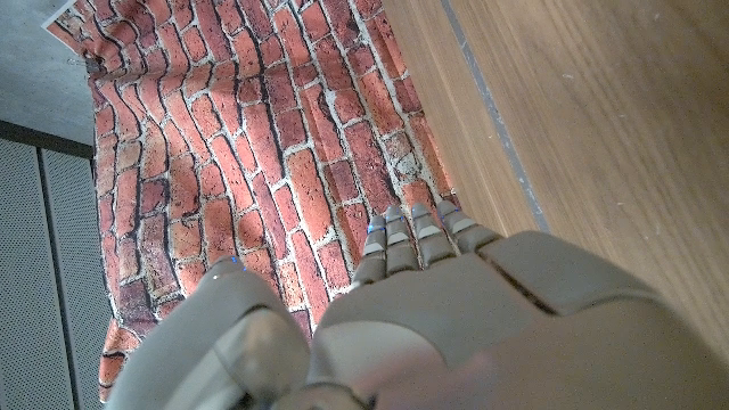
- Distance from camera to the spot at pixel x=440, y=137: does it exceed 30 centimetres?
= yep
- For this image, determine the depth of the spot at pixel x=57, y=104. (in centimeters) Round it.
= 112
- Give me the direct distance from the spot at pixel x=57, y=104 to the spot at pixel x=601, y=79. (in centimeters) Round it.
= 180
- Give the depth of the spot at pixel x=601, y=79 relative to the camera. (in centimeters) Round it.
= 15
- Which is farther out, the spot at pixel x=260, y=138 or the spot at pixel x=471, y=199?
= spot at pixel x=260, y=138
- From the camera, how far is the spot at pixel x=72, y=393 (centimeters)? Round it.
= 99
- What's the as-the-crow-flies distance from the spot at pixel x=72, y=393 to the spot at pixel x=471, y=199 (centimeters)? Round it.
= 158
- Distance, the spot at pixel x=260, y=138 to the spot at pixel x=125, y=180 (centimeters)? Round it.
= 40
